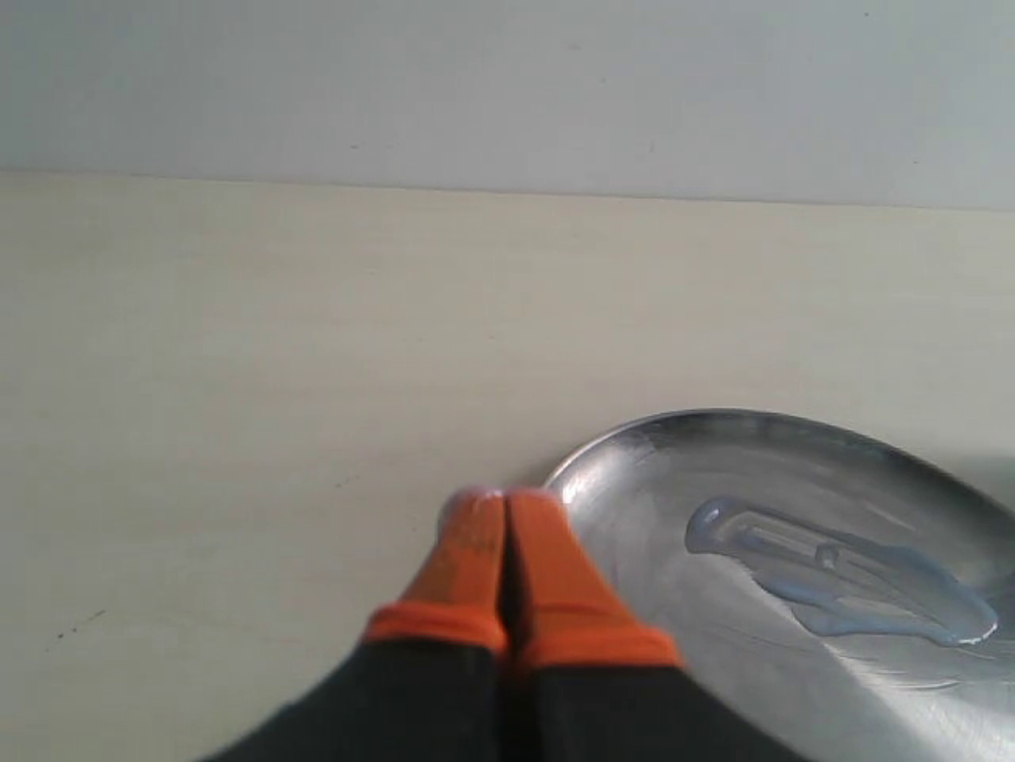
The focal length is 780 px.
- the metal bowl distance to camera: 34.5 centimeters
